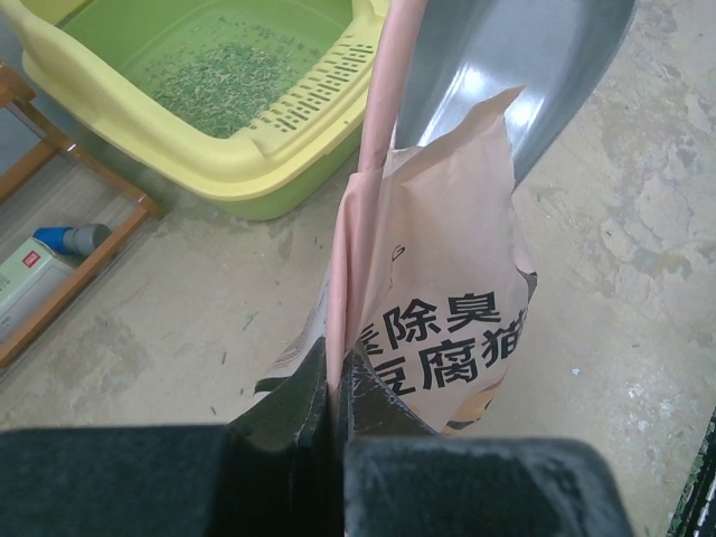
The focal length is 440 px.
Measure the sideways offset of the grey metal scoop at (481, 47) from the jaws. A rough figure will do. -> right: 6cm
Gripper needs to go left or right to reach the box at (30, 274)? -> left
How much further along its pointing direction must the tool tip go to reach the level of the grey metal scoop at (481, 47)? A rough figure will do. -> 13cm
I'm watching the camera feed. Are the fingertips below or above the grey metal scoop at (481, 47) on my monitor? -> below
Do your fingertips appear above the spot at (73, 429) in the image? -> yes
